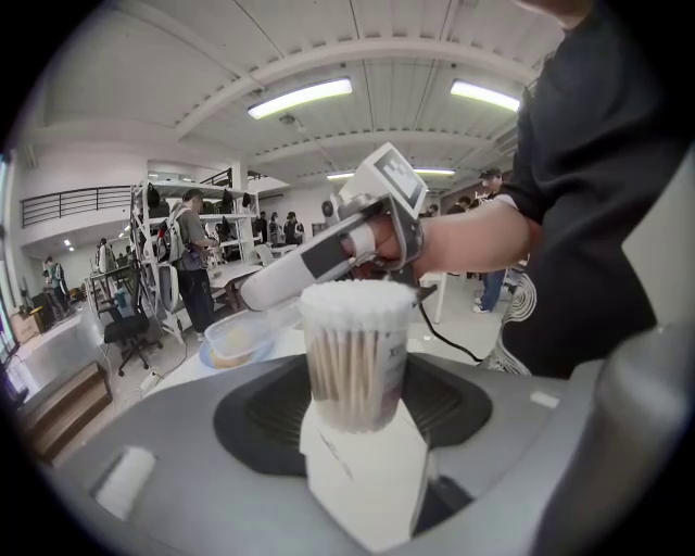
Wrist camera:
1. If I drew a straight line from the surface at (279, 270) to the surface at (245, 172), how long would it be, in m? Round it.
4.2
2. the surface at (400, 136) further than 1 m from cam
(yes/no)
yes
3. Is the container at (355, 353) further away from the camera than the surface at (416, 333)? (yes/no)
no
